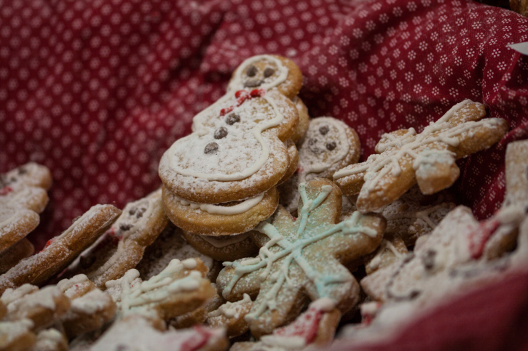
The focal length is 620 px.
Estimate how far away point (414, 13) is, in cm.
33.6
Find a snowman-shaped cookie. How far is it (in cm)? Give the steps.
Position in the image: (235, 148)
Edge pixels: (186, 228), (289, 59)
Apparent size = sqrt((289 - 186)^2 + (228 - 59)^2) = 198 px
Real size: about 9.4 cm
Depth = focal length * real size / apparent size = 620 * 9.4 / 198 = 29.4 cm
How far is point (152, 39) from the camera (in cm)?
41.5
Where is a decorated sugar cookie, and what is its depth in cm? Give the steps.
Position in the image: (421, 156)
Edge pixels: (345, 194), (499, 118)
Apparent size = sqrt((499 - 345)^2 + (194 - 118)^2) = 172 px
Real size: about 7.1 cm
Depth = focal length * real size / apparent size = 620 * 7.1 / 172 = 25.6 cm
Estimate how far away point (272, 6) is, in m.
0.396
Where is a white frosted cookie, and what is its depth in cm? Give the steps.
Position in the image: (320, 155)
Edge pixels: (280, 203), (346, 124)
Apparent size = sqrt((346 - 280)^2 + (203 - 124)^2) = 103 px
Real size: about 5.4 cm
Depth = focal length * real size / apparent size = 620 * 5.4 / 103 = 32.5 cm
